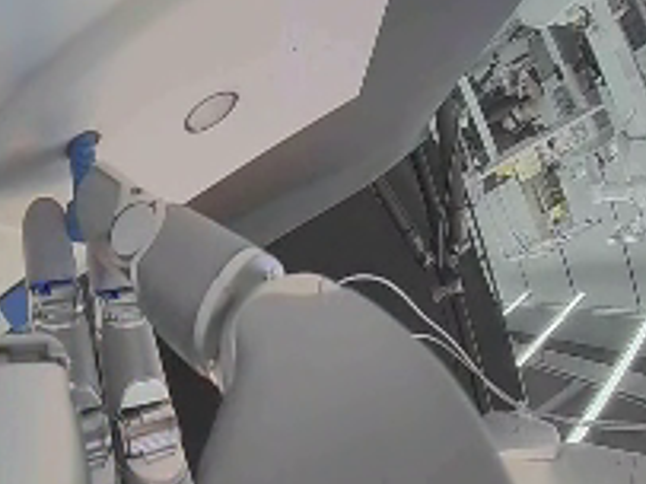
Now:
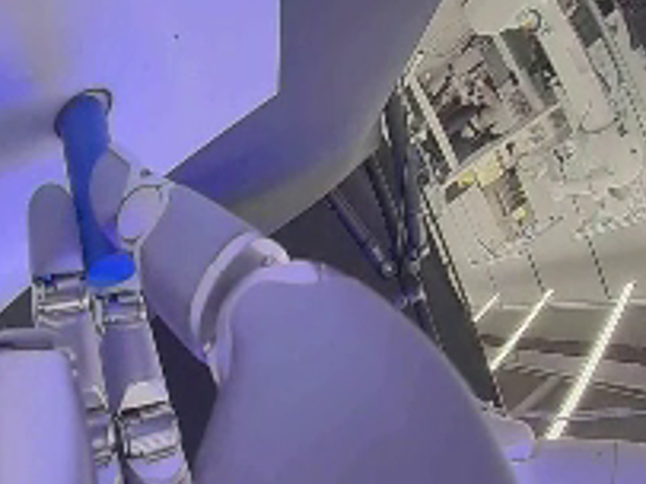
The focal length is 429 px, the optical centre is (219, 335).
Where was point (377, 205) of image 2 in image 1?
[421, 197]
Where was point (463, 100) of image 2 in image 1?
[506, 90]
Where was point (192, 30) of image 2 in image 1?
[309, 45]
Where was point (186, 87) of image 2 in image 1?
[290, 90]
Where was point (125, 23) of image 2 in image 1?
[262, 38]
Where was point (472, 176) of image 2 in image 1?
[511, 169]
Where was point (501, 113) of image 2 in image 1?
[544, 107]
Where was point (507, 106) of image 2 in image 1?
[551, 101]
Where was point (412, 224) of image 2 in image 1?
[454, 219]
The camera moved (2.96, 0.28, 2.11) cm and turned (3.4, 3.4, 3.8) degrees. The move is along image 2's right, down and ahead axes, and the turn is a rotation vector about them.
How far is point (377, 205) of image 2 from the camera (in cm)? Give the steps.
In image 1: (421, 197)
Lens distortion: too large to triangulate
Depth ≈ 70.5 cm
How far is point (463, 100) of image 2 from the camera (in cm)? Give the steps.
In image 1: (506, 90)
Lens distortion: too large to triangulate
Depth ≈ 304.9 cm
